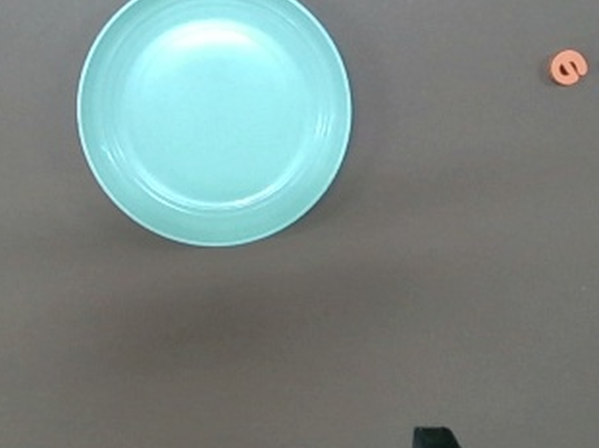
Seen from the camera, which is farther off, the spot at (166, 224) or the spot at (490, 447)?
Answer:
It's the spot at (490, 447).
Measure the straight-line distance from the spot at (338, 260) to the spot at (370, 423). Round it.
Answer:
Best guess: 14 cm.
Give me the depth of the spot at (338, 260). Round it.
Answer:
59 cm, roughly.
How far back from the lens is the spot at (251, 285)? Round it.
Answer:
Depth: 59 cm.
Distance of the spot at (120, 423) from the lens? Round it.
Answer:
60 cm, roughly.
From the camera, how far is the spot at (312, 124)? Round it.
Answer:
55 cm or so.
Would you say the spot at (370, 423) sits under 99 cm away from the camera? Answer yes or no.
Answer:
yes
